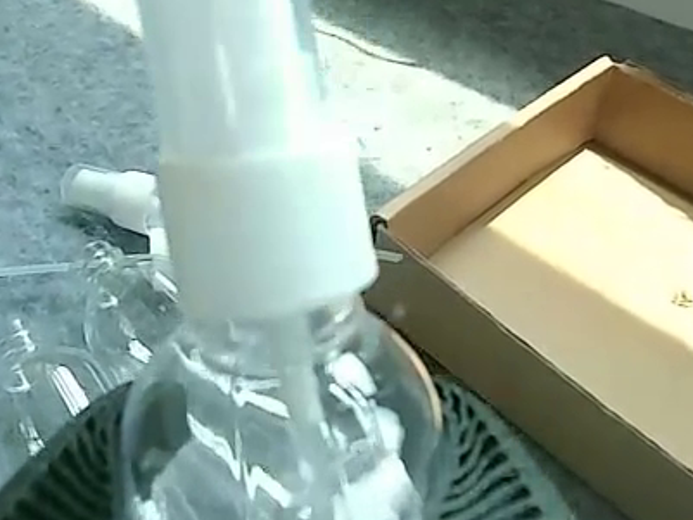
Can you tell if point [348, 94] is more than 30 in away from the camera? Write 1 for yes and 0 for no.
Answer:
0
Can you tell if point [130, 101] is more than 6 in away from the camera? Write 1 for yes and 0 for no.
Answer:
1
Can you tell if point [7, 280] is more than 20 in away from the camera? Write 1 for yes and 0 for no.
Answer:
0
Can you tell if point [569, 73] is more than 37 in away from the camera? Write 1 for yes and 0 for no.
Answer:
0
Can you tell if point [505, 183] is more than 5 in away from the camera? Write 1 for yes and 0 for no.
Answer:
1
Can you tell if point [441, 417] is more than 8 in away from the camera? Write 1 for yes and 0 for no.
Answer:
0
